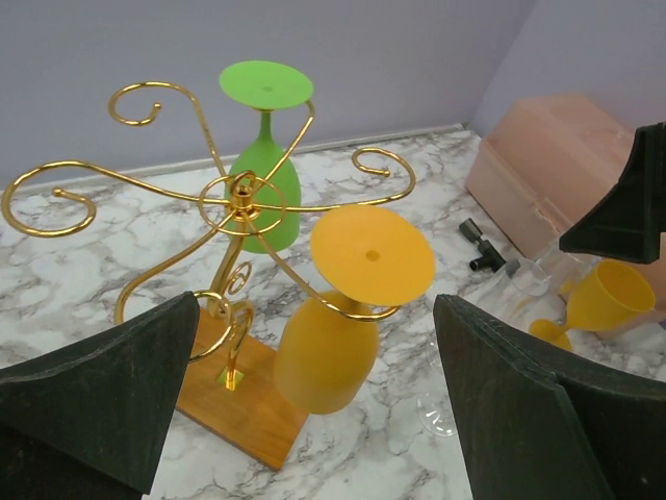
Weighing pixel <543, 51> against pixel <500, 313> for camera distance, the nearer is pixel <500, 313>.
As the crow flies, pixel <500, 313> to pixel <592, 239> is 158 mm.
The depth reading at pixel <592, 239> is 345 mm.
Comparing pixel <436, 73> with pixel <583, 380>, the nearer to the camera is pixel <583, 380>.
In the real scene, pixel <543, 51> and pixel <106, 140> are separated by 865 mm, point to point.
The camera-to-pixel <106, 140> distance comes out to 641 mm.
